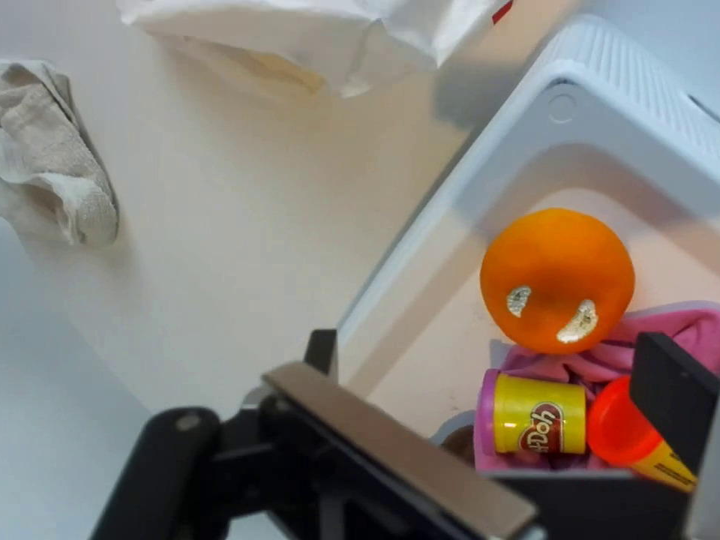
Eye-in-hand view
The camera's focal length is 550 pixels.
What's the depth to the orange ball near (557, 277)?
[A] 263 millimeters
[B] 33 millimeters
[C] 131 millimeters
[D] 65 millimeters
[A]
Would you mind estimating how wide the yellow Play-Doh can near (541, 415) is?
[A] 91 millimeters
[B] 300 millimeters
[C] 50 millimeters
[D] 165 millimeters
[C]
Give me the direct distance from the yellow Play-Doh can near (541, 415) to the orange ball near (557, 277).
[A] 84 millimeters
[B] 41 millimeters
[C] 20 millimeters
[A]
